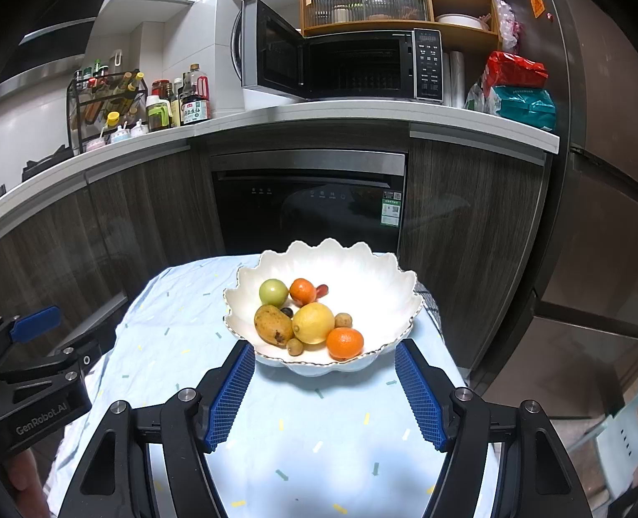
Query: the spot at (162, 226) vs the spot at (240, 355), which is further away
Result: the spot at (162, 226)
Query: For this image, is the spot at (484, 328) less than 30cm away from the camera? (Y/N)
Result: N
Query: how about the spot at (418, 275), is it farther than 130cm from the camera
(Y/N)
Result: N
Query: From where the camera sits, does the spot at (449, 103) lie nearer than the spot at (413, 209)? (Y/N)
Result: N
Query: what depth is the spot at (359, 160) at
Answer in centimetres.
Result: 54.5cm
